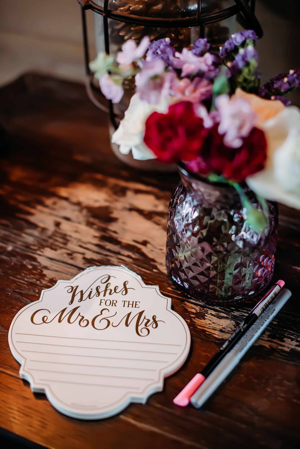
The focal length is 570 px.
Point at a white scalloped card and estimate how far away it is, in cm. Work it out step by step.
Pixel: (98, 342)
Edge pixels: (14, 354), (187, 329)
Size in the image = sqrt((187 - 14)**2 + (354 - 329)**2) = 175 px
True size ~ 12.4 cm
Distance = focal length * true size / size in the image = 570 * 12.4 / 175 = 40.4 cm
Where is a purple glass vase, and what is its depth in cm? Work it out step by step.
Pixel: (218, 243)
Edge pixels: (180, 167), (245, 299)
Size in the image = sqrt((245 - 180)**2 + (299 - 167)**2) = 147 px
True size ~ 10.4 cm
Distance = focal length * true size / size in the image = 570 * 10.4 / 147 = 40.3 cm
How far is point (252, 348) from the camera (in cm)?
40.6
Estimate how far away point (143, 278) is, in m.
0.460
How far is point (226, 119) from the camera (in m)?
0.310
